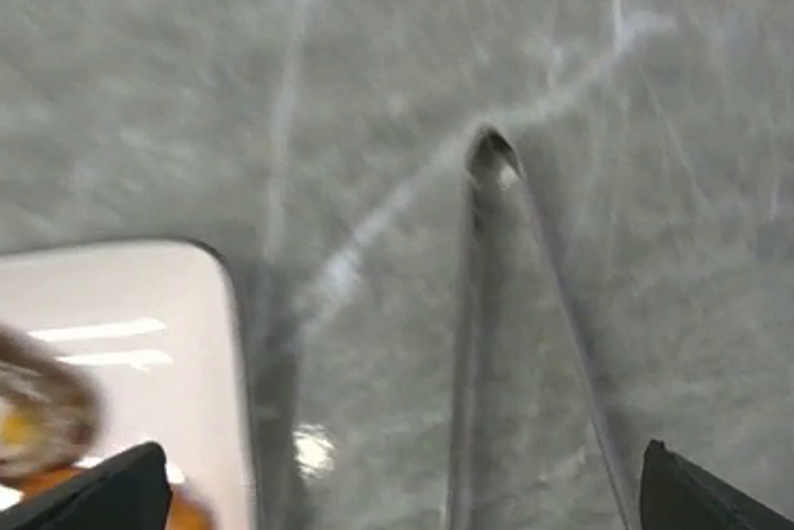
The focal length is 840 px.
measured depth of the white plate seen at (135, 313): 28.2cm
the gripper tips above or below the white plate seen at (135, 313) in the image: below
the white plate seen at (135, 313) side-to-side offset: left: 9.4cm
